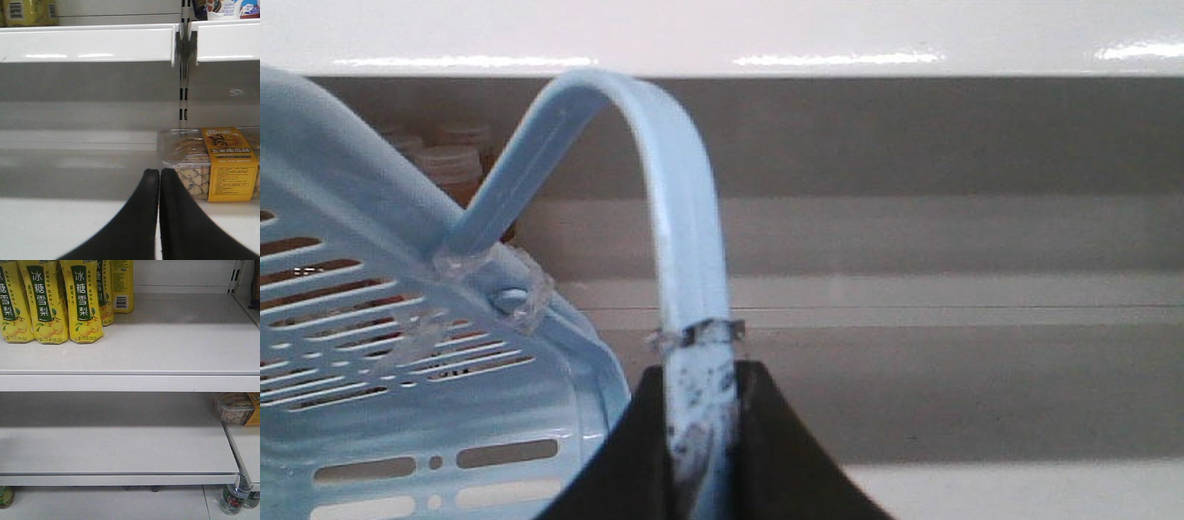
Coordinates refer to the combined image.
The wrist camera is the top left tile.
The width of the yellow label @ x=226, y=162 is 0.074 meters.
The yellow label @ x=226, y=162 lies at roughly 0.422 meters from the camera.
